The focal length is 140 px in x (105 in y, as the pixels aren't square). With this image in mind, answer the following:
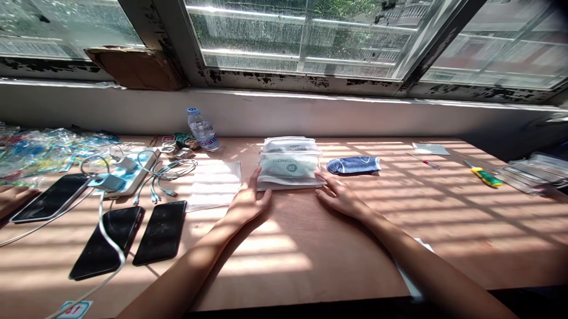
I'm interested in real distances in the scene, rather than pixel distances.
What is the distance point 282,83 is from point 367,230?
0.652 metres

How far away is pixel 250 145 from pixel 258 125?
0.397ft

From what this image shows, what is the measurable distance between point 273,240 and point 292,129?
0.514m

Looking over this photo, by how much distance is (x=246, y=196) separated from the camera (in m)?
0.322

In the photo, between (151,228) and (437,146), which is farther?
(437,146)

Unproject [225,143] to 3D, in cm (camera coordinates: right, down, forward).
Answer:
(-24.0, -9.3, 57.9)

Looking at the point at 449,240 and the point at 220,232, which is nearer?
the point at 220,232

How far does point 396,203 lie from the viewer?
394mm

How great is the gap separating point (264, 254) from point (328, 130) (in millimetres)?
598

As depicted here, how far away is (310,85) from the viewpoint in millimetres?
514

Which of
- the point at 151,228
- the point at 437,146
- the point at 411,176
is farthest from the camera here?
the point at 437,146

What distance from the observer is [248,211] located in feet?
1.014

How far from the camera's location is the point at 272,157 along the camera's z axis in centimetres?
42.1

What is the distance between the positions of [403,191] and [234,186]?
1.697 feet

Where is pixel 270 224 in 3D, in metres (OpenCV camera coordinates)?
(-0.032, 0.209, 0.338)

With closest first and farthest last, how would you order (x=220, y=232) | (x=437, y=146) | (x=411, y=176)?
(x=220, y=232), (x=411, y=176), (x=437, y=146)

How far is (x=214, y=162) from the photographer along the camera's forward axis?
19.36 inches

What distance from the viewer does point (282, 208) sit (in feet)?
1.215

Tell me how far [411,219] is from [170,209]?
2.015 ft

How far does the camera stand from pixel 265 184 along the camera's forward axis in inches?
16.00

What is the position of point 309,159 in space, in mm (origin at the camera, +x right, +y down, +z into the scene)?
(78, -2, 416)

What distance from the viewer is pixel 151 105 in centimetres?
48.6

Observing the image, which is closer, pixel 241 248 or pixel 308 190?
pixel 241 248
